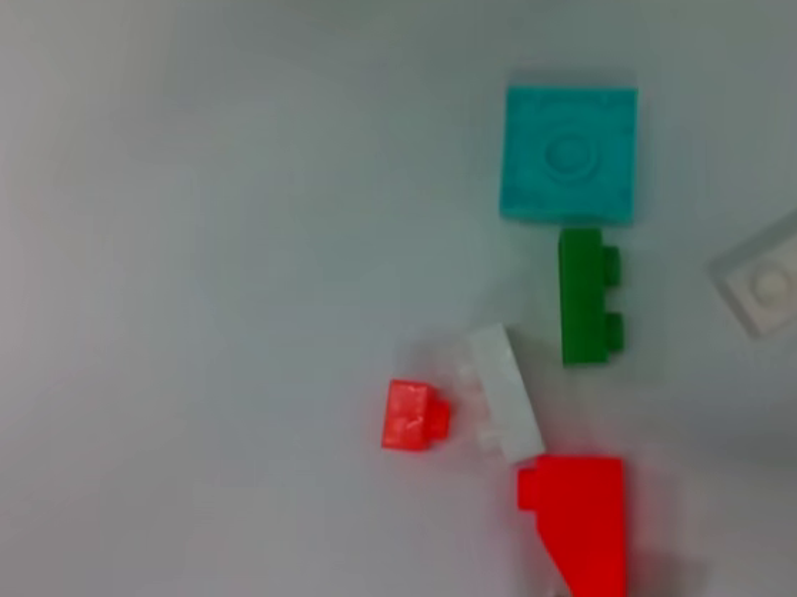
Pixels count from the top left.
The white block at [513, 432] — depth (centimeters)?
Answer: I'd say 19.7 centimeters.
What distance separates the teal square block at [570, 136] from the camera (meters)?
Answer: Somewhere near 0.211 meters.
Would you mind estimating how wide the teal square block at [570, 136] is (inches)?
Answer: My estimate is 1.2 inches.
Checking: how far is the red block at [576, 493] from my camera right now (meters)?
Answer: Approximately 0.191 meters.
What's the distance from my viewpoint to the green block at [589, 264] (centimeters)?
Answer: 20.0 centimeters, roughly.
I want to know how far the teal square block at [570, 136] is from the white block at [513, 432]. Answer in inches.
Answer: They're about 2.8 inches apart.
